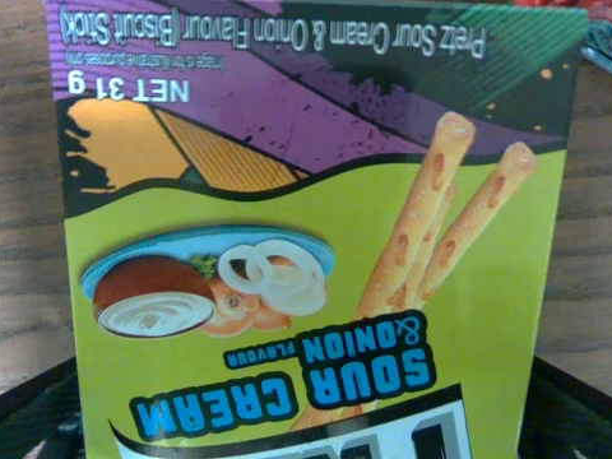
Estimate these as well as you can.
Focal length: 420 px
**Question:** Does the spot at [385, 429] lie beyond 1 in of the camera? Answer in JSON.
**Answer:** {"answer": true}

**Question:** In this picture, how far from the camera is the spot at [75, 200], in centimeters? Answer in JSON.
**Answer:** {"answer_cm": 6.2}

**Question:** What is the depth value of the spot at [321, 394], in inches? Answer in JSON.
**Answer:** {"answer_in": 2.7}

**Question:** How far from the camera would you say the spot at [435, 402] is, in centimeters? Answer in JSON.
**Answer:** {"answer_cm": 7.0}

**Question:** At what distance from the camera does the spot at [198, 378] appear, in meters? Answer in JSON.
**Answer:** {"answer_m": 0.068}

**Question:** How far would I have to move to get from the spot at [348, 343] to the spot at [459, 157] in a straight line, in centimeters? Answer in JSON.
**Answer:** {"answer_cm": 3.4}

